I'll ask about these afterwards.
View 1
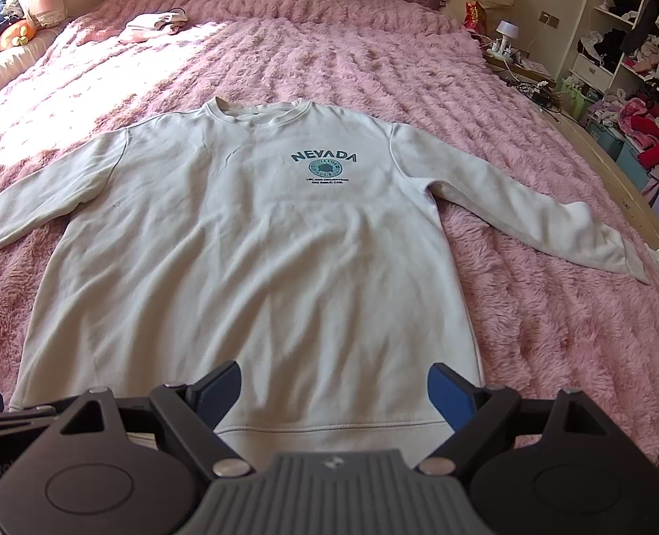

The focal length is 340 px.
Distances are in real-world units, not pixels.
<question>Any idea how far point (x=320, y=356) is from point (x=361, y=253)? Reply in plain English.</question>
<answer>It's about 12.9 cm.</answer>
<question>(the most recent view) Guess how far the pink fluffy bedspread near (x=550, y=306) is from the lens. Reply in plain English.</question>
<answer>I'd say 35.5 cm.</answer>
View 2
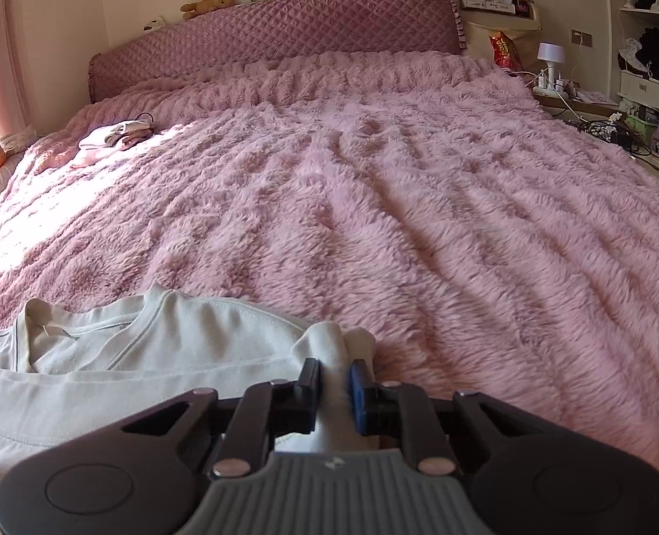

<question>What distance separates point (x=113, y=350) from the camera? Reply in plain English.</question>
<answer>Maybe 20.2 cm.</answer>
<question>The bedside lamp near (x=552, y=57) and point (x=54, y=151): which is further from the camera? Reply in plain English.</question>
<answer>That would be point (x=54, y=151).</answer>
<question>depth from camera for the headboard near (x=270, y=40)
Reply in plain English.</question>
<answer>Somewhere near 140.9 cm.</answer>
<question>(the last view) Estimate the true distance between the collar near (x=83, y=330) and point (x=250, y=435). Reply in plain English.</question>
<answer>About 25.0 cm, straight-line.</answer>
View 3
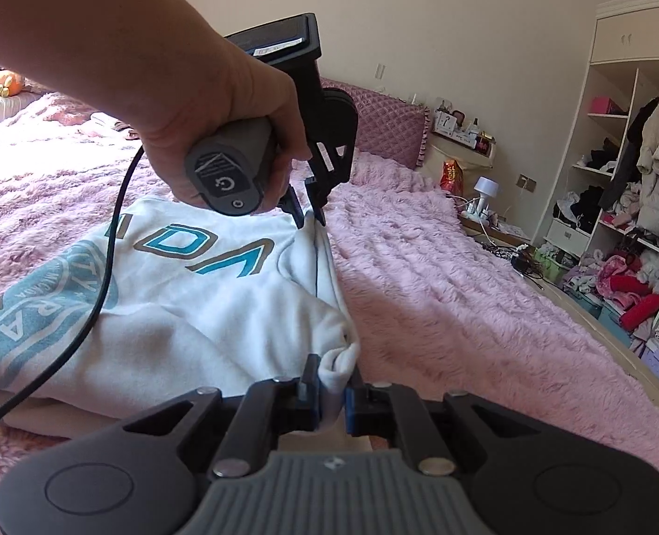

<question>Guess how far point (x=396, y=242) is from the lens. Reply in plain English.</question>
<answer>It's about 67.2 cm away.</answer>
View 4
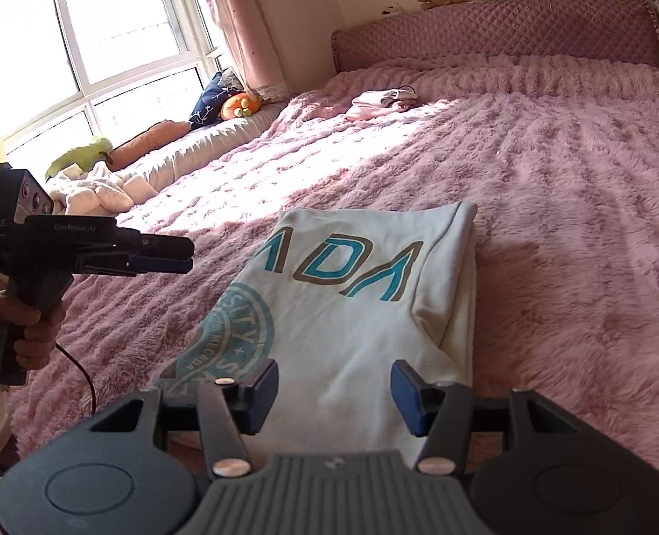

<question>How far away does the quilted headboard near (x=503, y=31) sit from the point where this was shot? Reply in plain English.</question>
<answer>About 137.7 cm.</answer>
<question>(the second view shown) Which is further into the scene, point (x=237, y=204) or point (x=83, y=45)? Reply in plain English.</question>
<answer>It would be point (x=83, y=45).</answer>
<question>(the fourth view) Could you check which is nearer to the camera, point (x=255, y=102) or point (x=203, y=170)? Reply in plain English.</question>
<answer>Point (x=203, y=170), by the look of it.</answer>
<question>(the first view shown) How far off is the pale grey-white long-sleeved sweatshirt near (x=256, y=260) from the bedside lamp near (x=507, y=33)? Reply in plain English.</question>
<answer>167.8 cm or so.</answer>
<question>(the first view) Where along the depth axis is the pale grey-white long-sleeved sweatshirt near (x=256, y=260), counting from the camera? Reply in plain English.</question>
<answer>It's roughly 35.2 cm from the lens.</answer>
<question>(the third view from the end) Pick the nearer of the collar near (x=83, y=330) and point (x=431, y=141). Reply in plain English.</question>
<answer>Going with the collar near (x=83, y=330).</answer>
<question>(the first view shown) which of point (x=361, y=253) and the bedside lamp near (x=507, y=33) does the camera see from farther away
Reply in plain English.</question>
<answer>The bedside lamp near (x=507, y=33) sits farther back.</answer>
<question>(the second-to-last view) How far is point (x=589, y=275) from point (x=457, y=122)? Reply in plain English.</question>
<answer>Approximately 128.6 cm.</answer>
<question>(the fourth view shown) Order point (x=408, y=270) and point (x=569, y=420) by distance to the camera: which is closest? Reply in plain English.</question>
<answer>That would be point (x=569, y=420).</answer>
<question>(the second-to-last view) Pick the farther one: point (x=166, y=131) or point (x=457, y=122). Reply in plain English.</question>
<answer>I'd go with point (x=457, y=122).</answer>
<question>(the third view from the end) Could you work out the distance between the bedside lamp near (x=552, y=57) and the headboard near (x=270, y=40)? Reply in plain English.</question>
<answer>approx 123.9 cm</answer>
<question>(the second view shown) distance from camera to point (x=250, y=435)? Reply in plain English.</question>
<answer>Close to 6.6 cm.</answer>
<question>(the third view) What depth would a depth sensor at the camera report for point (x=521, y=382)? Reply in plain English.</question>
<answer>The depth is 28.5 cm.</answer>
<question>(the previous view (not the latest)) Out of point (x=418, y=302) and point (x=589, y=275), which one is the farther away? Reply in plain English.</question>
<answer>My answer is point (x=589, y=275).</answer>
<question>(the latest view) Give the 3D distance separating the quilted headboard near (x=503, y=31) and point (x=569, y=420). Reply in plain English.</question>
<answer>Roughly 205.3 cm in a straight line.</answer>
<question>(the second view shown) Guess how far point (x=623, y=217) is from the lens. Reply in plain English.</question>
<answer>The camera is 26.7 cm from point (x=623, y=217).</answer>
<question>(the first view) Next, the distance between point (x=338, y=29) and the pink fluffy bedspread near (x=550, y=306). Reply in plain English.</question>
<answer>Roughly 141.5 cm.</answer>
